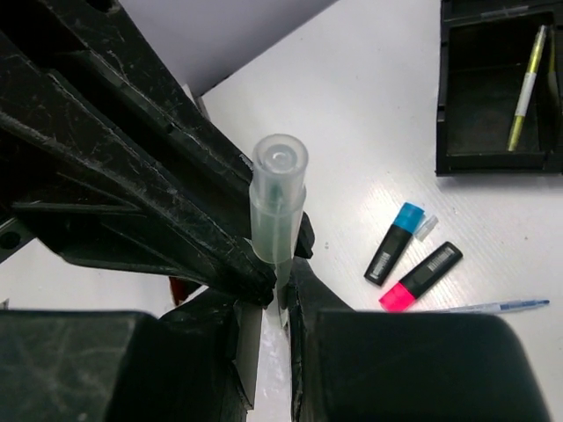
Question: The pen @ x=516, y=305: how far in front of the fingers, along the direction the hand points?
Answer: 0.068 m or so.

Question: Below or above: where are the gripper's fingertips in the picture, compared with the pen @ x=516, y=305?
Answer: The gripper's fingertips appear above the pen @ x=516, y=305 in the picture.

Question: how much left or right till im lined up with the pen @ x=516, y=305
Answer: 0.236 m right.

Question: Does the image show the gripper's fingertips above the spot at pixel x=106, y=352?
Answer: Yes.

